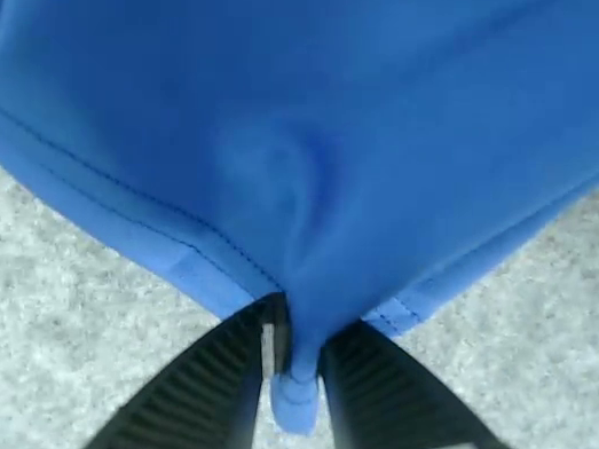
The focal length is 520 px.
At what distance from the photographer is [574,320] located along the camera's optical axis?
167mm

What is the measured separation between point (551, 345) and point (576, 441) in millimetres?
49

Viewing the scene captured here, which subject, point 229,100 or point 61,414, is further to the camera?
point 61,414

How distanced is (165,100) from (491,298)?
114 millimetres

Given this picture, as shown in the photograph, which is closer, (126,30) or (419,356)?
(126,30)

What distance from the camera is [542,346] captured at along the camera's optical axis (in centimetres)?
17.1

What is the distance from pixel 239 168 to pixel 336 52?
0.04 metres

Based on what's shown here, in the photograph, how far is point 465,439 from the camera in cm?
8.1

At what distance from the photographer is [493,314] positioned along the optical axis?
0.17 meters

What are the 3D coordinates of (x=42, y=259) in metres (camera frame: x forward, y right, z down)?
(0.147, -0.071, 0.010)

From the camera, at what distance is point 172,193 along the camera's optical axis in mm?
137

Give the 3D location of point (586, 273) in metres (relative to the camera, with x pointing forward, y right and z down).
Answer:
(0.160, 0.091, 0.015)

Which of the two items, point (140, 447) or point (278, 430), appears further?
point (278, 430)

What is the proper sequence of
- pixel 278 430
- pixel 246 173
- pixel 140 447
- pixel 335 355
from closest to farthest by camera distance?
pixel 140 447 < pixel 335 355 < pixel 246 173 < pixel 278 430

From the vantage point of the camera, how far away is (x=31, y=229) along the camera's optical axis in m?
0.14

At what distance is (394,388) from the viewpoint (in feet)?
0.31

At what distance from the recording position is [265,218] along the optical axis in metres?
0.14

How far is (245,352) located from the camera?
10.9cm

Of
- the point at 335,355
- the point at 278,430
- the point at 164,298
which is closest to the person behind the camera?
the point at 335,355

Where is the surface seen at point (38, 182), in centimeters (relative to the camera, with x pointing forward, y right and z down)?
(13.2, -6.5, -1.0)

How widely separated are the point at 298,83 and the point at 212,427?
0.258ft

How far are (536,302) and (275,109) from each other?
105mm

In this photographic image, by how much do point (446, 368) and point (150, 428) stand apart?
115mm
